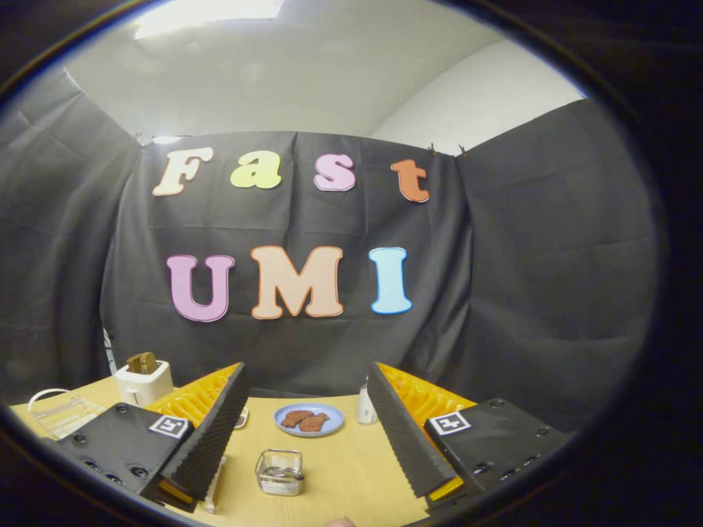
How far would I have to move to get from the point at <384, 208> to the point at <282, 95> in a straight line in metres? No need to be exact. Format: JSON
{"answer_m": 1.72}
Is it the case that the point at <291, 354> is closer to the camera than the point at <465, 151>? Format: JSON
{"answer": true}
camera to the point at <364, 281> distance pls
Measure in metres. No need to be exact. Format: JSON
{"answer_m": 1.01}
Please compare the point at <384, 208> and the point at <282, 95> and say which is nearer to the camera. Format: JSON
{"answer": "point at <384, 208>"}
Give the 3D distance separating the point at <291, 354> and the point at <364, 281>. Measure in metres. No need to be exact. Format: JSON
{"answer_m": 0.46}
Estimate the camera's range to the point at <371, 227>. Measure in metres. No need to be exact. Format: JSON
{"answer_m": 1.08}
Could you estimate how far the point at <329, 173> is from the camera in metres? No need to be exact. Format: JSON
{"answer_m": 1.10}
